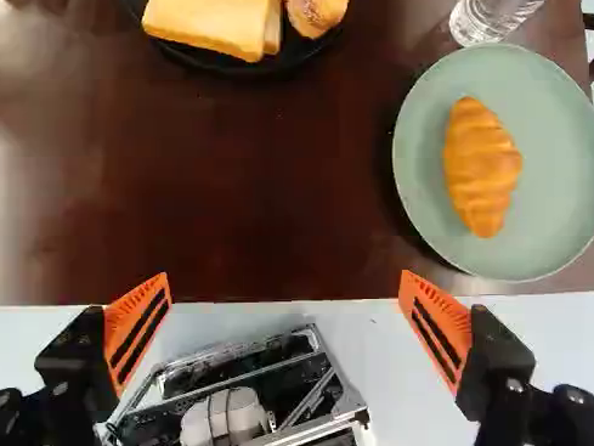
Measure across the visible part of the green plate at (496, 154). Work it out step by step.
Physical span ≈ 25.5 cm
Endpoints: (447, 56), (555, 271)
Span in pixels = √((555 − 447)² + (271 − 56)²) = 241 px
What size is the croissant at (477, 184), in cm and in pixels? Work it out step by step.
Physical span ≈ 11.9 cm
Endpoints: (470, 229), (490, 112)
Span in pixels = √((490 − 470)² + (229 − 112)²) = 119 px
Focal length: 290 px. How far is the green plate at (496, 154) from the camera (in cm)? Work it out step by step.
Depth = focal length × physical span ÷ span in pixels = 290 × 25.5 ÷ 241 = 30.7 cm
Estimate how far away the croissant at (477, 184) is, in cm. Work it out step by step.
Depth = focal length × physical span ÷ span in pixels = 290 × 11.9 ÷ 119 = 29.0 cm
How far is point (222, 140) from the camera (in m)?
0.298
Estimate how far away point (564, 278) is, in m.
0.320
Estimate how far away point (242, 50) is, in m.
0.271
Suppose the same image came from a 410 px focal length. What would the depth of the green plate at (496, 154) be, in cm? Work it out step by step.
Depth = focal length × physical span ÷ span in pixels = 410 × 25.5 ÷ 241 = 43.4 cm
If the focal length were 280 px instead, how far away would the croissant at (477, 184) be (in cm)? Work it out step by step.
Depth = focal length × physical span ÷ span in pixels = 280 × 11.9 ÷ 119 = 28.0 cm
